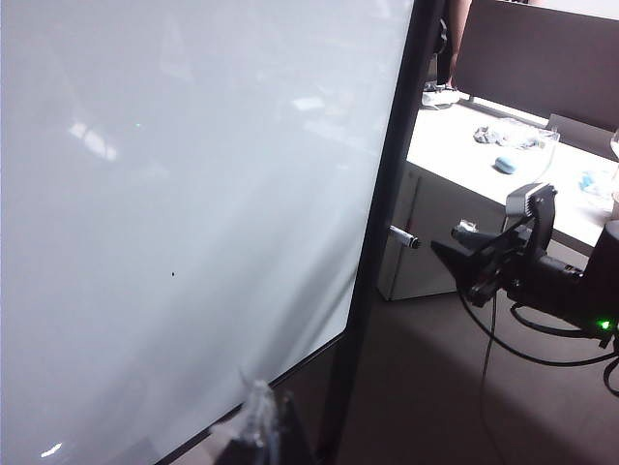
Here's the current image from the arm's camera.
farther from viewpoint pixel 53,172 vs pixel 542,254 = pixel 542,254
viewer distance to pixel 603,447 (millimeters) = 1363
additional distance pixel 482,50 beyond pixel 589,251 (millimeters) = 787
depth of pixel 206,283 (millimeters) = 412
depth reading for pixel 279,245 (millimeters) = 469
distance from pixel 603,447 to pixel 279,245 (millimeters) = 1445
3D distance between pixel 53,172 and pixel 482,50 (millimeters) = 1718
